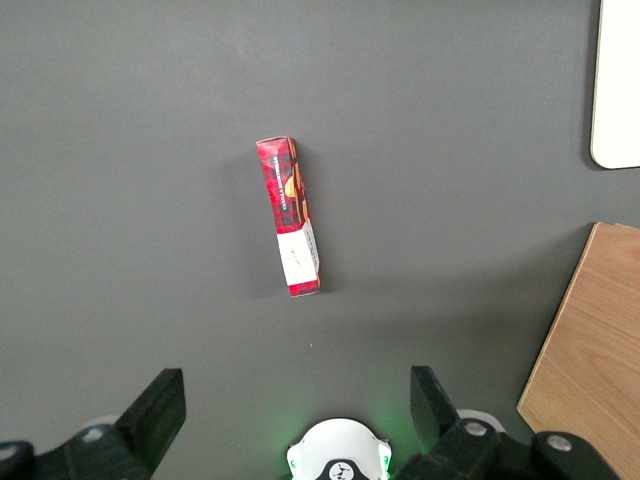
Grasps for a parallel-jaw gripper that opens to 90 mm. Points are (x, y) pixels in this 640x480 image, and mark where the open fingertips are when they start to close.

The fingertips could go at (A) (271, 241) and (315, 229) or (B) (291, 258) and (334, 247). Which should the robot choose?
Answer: A

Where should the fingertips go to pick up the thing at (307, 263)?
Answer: [[270, 222], [309, 215]]

